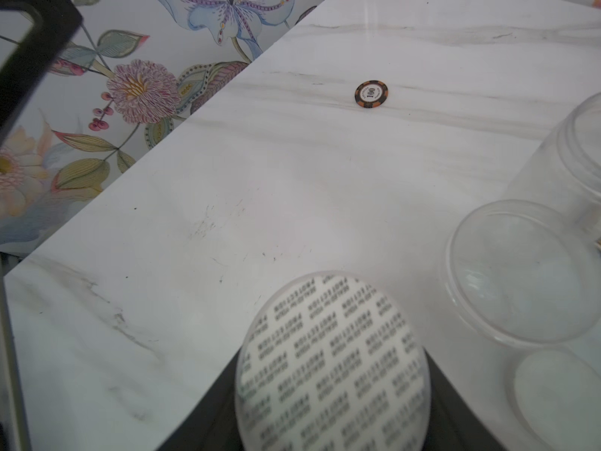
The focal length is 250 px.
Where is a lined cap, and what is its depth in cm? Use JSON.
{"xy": [331, 362], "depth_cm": 7.1}
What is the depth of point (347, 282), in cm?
7.9
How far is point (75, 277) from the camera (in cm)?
28.8
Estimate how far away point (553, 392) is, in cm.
16.3
